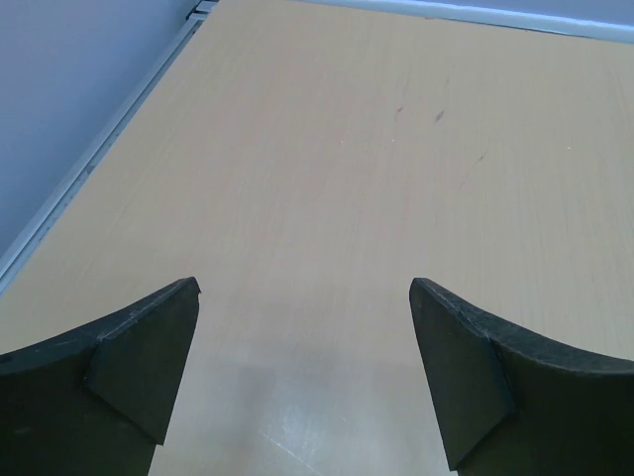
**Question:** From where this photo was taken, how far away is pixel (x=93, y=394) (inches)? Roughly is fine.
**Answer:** ~3 inches.

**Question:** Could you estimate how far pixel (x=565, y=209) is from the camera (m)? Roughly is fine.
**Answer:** ~0.27 meters.

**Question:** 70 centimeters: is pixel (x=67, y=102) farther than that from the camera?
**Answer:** No.

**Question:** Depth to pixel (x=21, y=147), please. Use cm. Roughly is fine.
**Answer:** ~27 centimeters.

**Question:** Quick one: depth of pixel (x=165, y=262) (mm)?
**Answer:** ~249 millimeters.

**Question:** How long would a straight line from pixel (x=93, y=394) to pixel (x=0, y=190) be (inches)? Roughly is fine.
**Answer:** ~10 inches.

